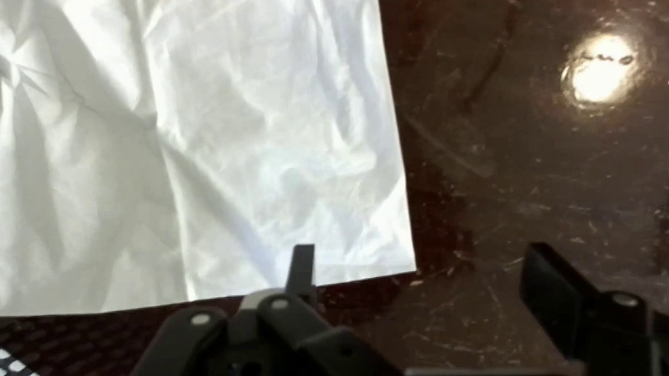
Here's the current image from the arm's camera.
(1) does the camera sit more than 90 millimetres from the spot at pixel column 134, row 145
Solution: Yes
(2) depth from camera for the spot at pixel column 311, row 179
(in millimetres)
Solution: Around 207 millimetres
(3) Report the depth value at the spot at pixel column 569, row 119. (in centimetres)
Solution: Around 21.5 centimetres
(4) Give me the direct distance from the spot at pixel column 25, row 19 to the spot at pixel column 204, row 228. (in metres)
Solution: Around 0.109 metres
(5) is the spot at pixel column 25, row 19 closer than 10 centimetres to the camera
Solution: No
